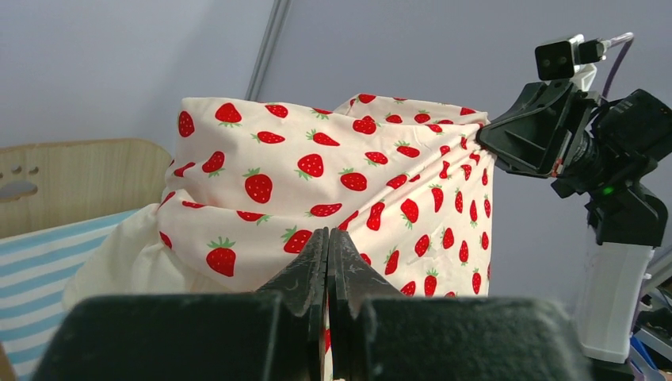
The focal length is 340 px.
In this image, which is closer: the spot at pixel x=116, y=151 or the spot at pixel x=313, y=281?
a) the spot at pixel x=313, y=281
b) the spot at pixel x=116, y=151
-> a
In this picture, how far from the camera is the spot at pixel x=215, y=39?
a) 805 millimeters
b) 1589 millimeters
c) 573 millimeters
d) 1131 millimeters
-> a
Depth comparison between the spot at pixel x=461, y=234 and the spot at pixel x=456, y=90: which is farther?
a) the spot at pixel x=461, y=234
b) the spot at pixel x=456, y=90
-> b
Depth estimate for the spot at pixel x=92, y=148, please.
a) 1072 millimeters
b) 1911 millimeters
c) 601 millimeters
d) 337 millimeters
-> c
What's the range from the camera to the spot at pixel x=449, y=264?
a) 259 millimeters
b) 125 millimeters
-> a
Tell me how far it is between the spot at pixel x=116, y=151 and the spot at pixel x=313, y=281.
a) 332 millimeters
b) 695 millimeters
-> b
